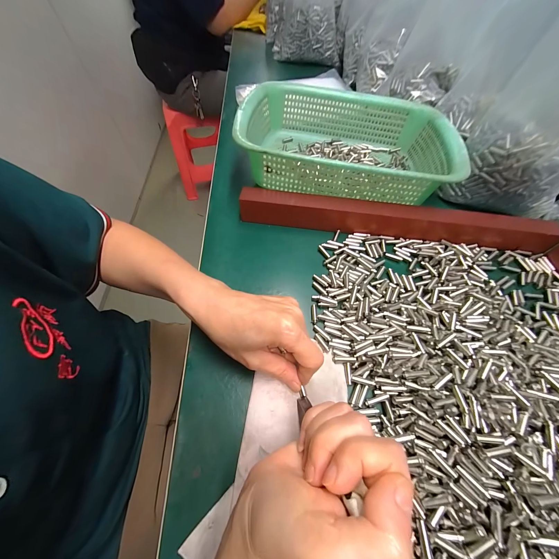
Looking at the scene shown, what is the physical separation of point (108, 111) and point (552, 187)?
163.3 cm

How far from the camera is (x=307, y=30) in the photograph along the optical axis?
587 mm

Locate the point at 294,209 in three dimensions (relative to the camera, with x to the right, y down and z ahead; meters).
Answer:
(0.019, -0.088, 0.300)

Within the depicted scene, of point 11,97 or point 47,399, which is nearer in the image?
point 47,399

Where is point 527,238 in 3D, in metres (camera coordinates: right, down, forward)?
(0.310, -0.051, 0.298)

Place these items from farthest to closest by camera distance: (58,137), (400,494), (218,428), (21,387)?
(58,137) → (218,428) → (21,387) → (400,494)

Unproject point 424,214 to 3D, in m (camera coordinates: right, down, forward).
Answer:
(0.180, -0.081, 0.297)

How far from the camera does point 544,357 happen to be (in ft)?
0.747

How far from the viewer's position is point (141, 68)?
96.5 cm

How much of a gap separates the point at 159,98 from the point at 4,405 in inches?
53.61

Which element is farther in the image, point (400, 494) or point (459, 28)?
point (459, 28)

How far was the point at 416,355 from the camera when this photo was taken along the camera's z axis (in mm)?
227

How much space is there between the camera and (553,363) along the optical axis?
224 millimetres

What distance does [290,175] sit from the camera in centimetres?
30.8

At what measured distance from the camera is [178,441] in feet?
0.623

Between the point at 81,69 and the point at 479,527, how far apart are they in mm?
1680

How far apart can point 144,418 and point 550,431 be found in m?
0.425

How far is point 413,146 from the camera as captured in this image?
0.400 meters

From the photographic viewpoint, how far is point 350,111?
0.407m

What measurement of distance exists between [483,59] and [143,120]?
1.388m

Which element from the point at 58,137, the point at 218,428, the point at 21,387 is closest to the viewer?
the point at 21,387

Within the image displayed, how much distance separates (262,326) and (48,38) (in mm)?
1535

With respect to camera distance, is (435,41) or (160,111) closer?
(435,41)
